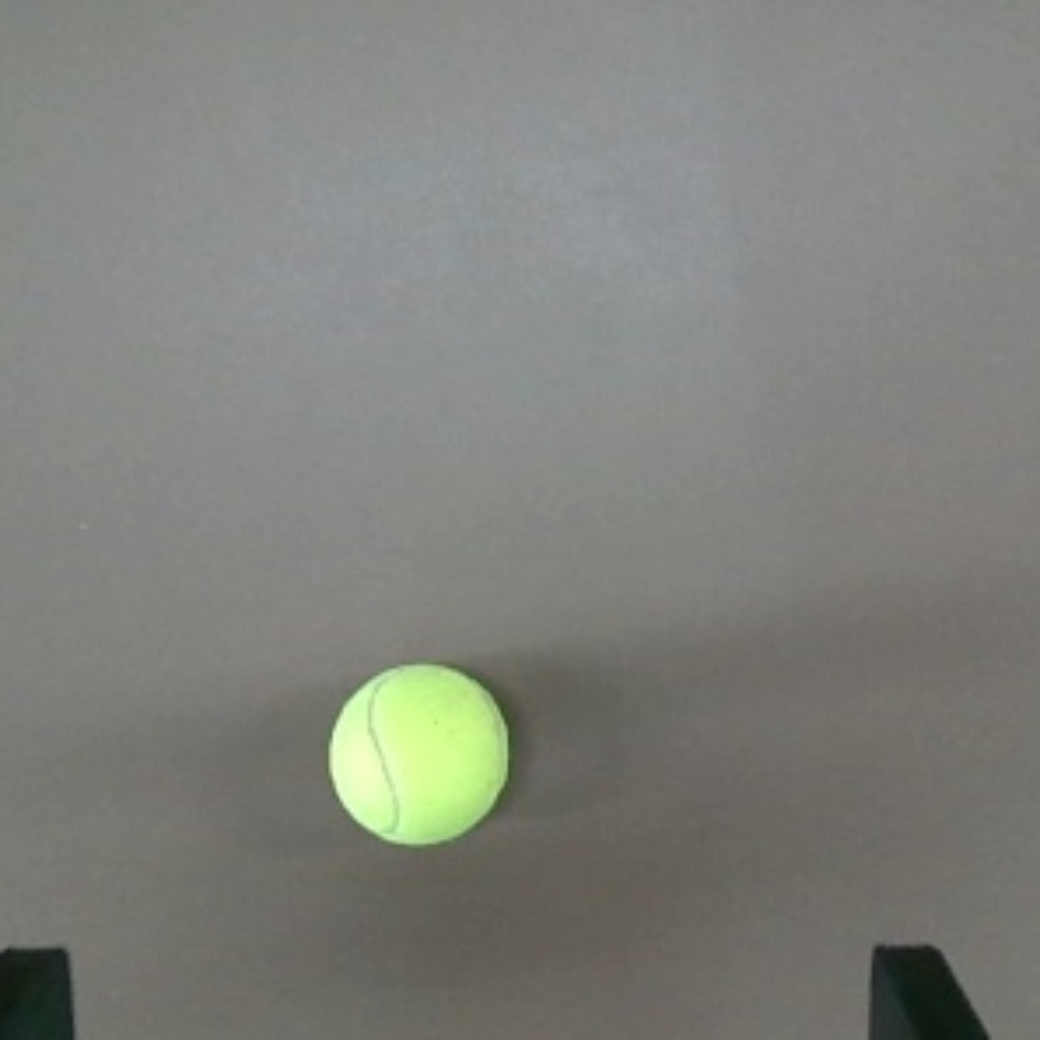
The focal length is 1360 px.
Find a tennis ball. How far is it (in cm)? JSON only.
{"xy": [421, 744], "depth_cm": 48.5}
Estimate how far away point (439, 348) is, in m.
0.534
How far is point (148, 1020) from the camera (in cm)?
54.1
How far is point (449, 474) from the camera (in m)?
0.536
